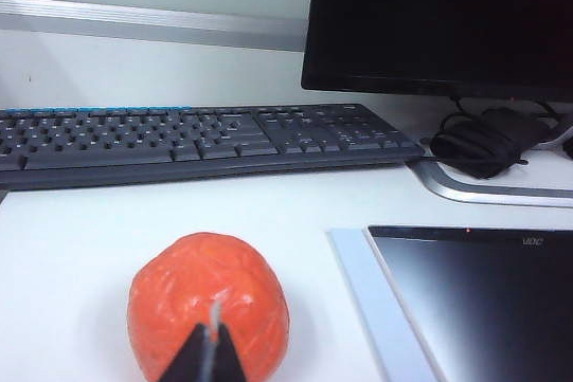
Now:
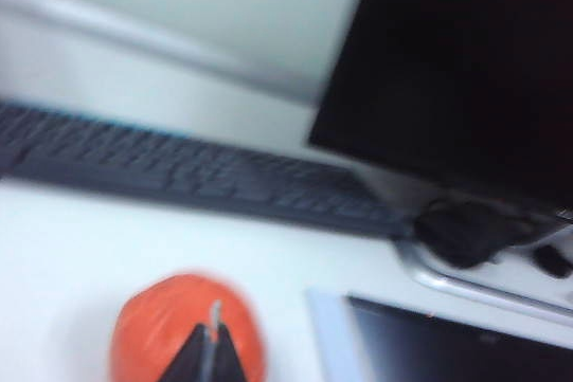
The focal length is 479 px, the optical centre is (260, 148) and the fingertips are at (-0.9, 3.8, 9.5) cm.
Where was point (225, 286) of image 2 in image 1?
[231, 239]
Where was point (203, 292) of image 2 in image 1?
[208, 249]
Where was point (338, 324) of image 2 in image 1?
[366, 256]
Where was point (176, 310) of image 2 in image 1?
[182, 271]
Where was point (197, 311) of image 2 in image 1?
[203, 268]
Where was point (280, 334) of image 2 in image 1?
[305, 277]
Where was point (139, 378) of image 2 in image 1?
[155, 344]
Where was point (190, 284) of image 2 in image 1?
[193, 243]
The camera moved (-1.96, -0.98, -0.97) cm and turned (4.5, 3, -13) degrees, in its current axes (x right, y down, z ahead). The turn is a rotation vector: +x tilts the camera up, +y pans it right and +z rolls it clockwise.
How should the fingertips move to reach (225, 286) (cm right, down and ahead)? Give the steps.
Same point in image 1: (231, 239)
Lens distortion: small
Without the rotation = (231, 239) rotated by (-4.5, -3, 13) degrees = (181, 267)
Shift in x = 181 - 225 = -44 px
Pixels from centre = 181 - 260 = -79 px
Depth = (focal length × move right - pixels from centre × move ahead) / shift = (479 × (-1.96) - (-79) × (-0.97)) / (-44) = (-938.84 - 76.63) / (-44) = -1015.47 / (-44) = 23.1 cm
Right of the camera = (x - centre x) × depth / focal length = (225 - 260) × 23.1 / 479 = -1.7 cm
Down from the camera = (y - centre y) × depth / focal length = (286 - 148) × 23.1 / 479 = 6.7 cm
From the fingertips = (right, down, depth) - fingertips = (-1.7, 6.7, 23.1) - (-0.9, 3.8, 9.5) = (-0.8, 2.9, 13.6) cm
Between the fingers? no
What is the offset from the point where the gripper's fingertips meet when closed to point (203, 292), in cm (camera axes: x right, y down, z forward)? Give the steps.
Same point in image 1: (208, 249)
Lens distortion: small
Without the rotation = (208, 249) rotated by (-4.5, -3, 13) degrees = (155, 272)
Shift in x = 155 - 203 = -48 px
Pixels from centre = 155 - 260 = -105 px
Depth = (focal length × move right - pixels from centre × move ahead) / shift = (479 × (-1.96) - (-105) × (-0.97)) / (-48) = (-938.84 - 101.85) / (-48) = -1040.69 / (-48) = 21.7 cm
Right of the camera = (x - centre x) × depth / focal length = (203 - 260) × 21.7 / 479 = -2.6 cm
Down from the camera = (y - centre y) × depth / focal length = (292 - 148) × 21.7 / 479 = 6.5 cm
From the fingertips = (right, down, depth) - fingertips = (-2.6, 6.5, 21.7) - (-0.9, 3.8, 9.5) = (-1.7, 2.7, 12.2) cm
Between the fingers? no
